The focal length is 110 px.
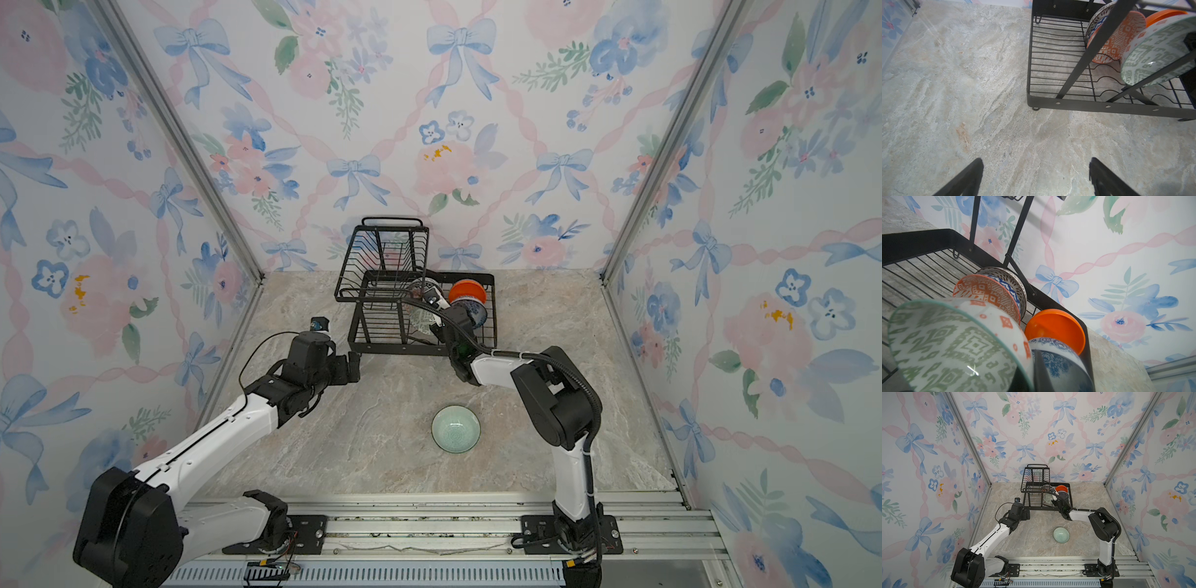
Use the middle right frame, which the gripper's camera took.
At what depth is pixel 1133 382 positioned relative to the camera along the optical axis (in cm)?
34.2

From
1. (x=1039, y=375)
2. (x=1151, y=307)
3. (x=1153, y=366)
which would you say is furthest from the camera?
(x=1153, y=366)

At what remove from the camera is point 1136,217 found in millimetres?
237

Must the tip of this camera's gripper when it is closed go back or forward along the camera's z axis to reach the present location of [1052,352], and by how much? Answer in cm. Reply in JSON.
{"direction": "forward", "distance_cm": 3.9}

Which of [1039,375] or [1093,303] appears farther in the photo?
[1093,303]

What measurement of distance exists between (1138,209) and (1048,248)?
0.654ft

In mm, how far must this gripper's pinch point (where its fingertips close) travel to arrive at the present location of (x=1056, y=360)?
50

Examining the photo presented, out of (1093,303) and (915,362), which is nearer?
(915,362)

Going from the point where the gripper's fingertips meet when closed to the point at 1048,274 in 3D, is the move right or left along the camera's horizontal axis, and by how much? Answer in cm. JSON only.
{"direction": "right", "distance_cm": 5.2}

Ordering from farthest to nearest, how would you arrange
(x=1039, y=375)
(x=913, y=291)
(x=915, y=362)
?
(x=913, y=291) → (x=915, y=362) → (x=1039, y=375)

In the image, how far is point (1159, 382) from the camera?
40.9 centimetres

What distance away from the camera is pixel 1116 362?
0.36m

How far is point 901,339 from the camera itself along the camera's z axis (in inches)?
3.59

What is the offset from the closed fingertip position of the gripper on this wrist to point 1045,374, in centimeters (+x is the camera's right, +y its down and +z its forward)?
(0.8, -0.5, -2.9)

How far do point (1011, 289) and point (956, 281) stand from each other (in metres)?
0.17

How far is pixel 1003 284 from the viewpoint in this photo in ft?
0.51

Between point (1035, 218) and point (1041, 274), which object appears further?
point (1041, 274)

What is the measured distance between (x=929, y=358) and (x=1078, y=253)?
340 millimetres

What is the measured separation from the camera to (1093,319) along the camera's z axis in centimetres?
39.4

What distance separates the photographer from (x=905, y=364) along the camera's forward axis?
96 millimetres

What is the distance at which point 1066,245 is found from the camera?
300 millimetres

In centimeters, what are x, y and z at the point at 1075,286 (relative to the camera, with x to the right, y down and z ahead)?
(13.7, -2.2, 35.3)

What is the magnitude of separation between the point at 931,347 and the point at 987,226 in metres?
0.33

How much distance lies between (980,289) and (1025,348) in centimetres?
16.9

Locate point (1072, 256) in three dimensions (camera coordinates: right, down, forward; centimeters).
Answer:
(11.2, -9.9, 31.0)

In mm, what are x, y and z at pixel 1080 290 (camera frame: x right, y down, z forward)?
(156, -9, 355)

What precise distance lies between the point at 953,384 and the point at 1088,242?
354 mm
